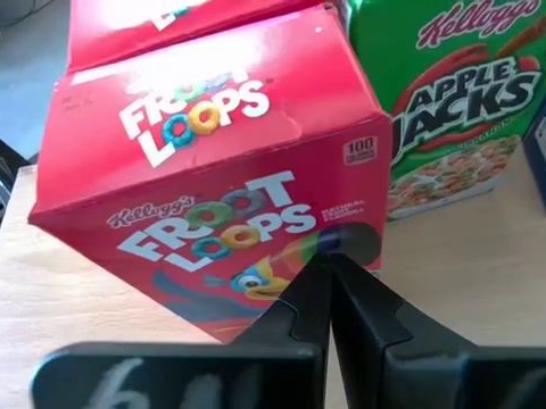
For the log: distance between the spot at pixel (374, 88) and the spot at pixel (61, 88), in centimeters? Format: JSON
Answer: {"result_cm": 8.2}
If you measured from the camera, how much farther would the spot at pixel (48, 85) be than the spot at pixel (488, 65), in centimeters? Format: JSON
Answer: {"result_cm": 185.6}
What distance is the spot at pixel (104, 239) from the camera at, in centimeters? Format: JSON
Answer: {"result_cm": 8.1}
